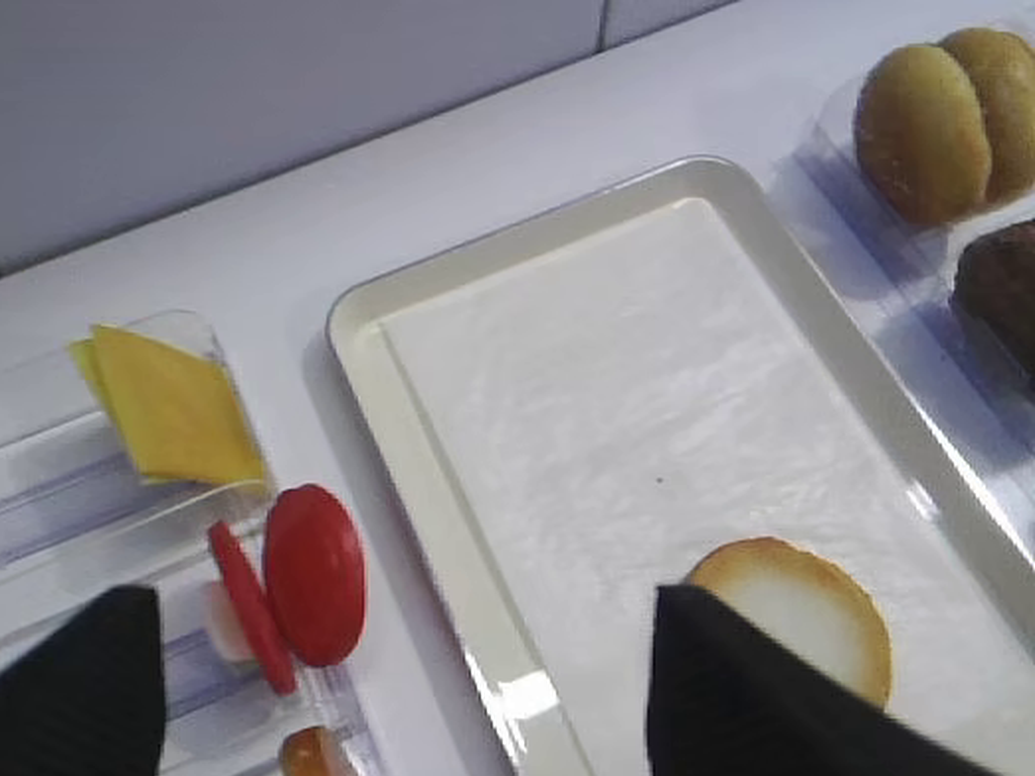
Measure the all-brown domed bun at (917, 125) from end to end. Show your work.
Actual span ~ 8.7 cm
Endpoints: (899, 50), (940, 221)
Span in the image = sqrt((940 - 899)**2 + (221 - 50)**2) = 176 px
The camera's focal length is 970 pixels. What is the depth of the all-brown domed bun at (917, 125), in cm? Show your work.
Distance from the camera = focal length * actual span / span in the image = 970 * 8.7 / 176 = 47.9 cm
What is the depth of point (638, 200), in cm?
55.3
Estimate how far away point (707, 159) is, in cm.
54.8
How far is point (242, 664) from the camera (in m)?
0.476
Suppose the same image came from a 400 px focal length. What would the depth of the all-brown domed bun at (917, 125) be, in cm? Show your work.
Distance from the camera = focal length * actual span / span in the image = 400 * 8.7 / 176 = 19.8 cm
